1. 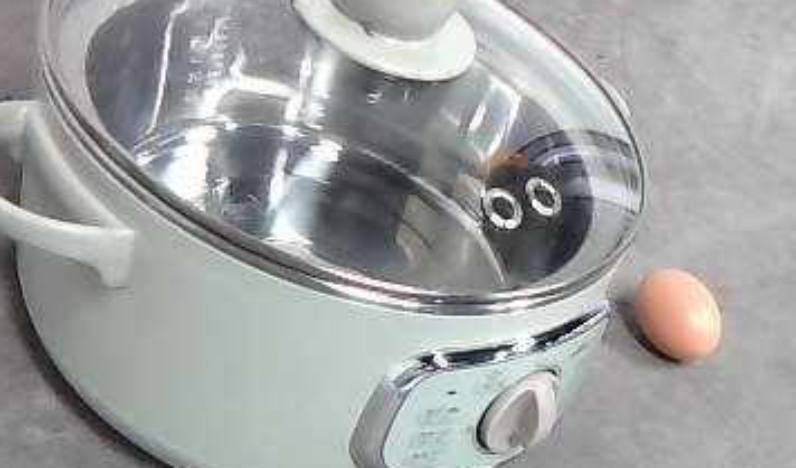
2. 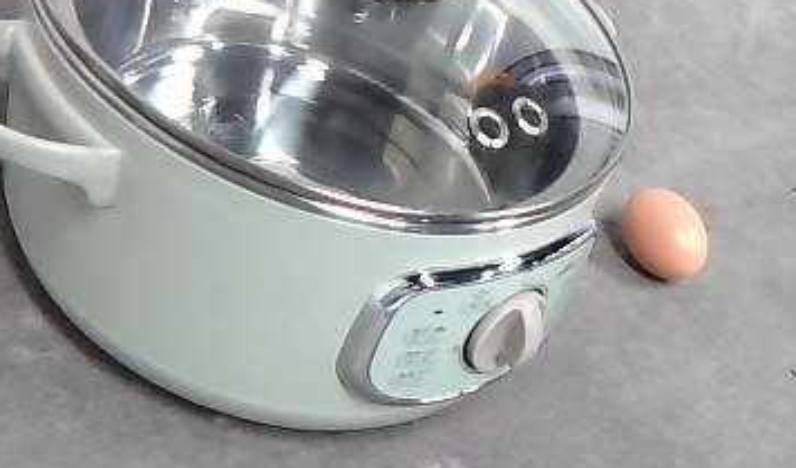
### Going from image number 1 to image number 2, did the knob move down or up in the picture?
Up.

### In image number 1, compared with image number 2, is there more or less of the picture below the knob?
Less.

